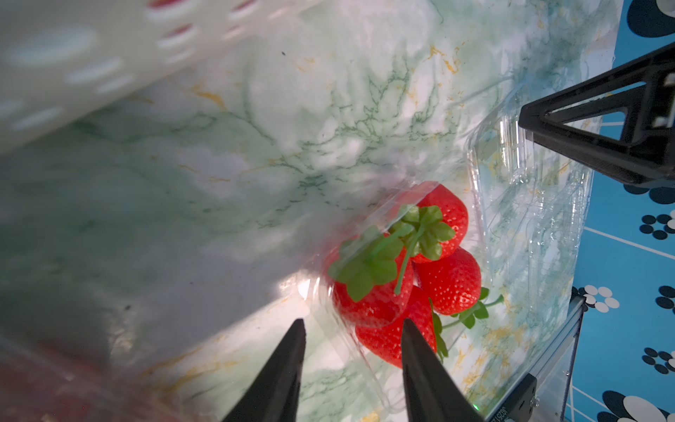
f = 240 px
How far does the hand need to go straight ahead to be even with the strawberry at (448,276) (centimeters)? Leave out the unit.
3.8
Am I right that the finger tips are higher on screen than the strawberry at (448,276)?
no
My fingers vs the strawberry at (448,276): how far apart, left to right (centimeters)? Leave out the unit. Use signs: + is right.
5.7
